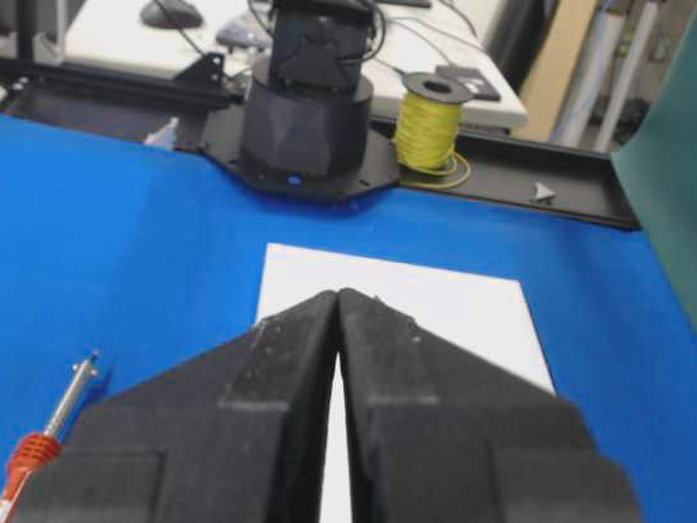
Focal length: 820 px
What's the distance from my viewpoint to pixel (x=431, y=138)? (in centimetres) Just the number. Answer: 79.2
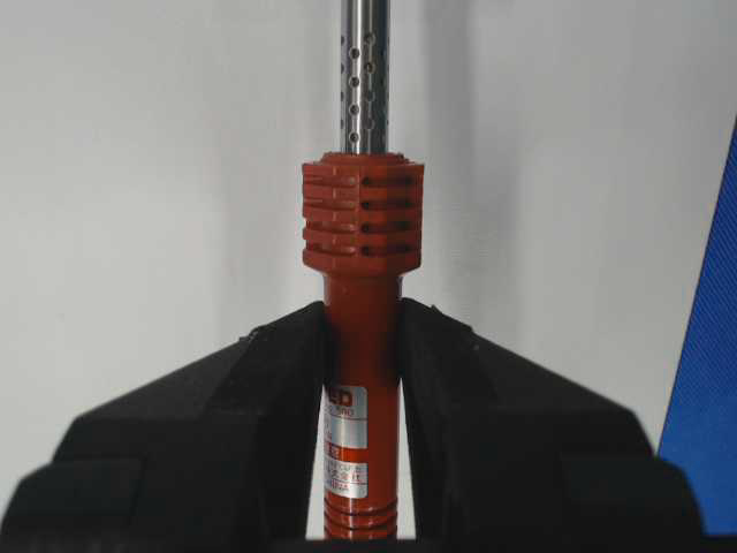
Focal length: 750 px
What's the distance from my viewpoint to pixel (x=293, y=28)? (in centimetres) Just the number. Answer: 18.8
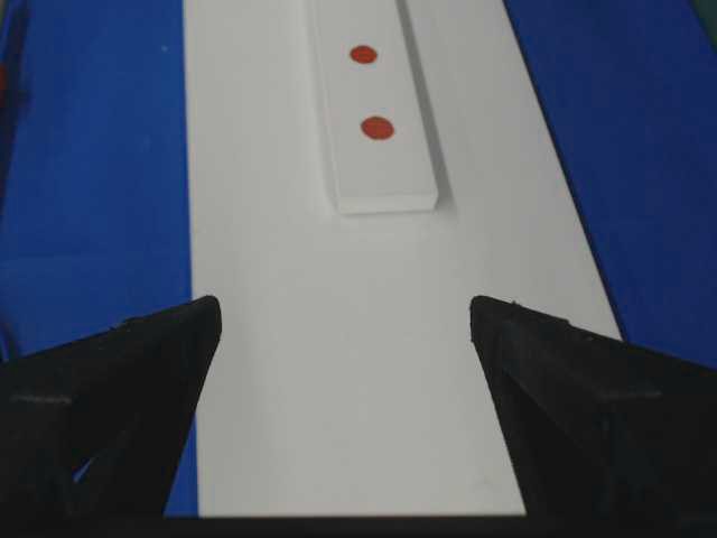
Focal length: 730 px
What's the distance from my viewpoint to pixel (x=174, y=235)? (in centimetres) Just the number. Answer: 40.4
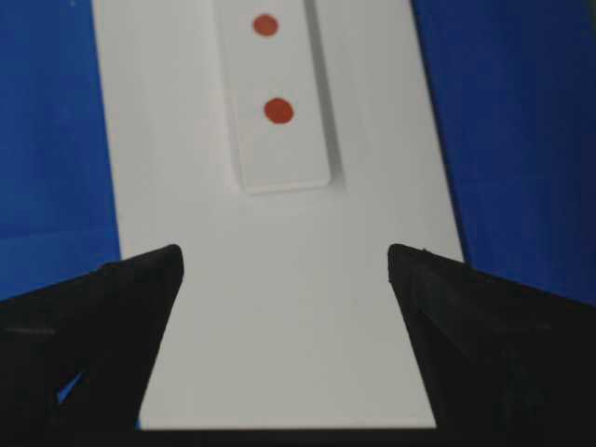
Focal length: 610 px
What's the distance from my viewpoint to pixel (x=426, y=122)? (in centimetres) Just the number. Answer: 41.8
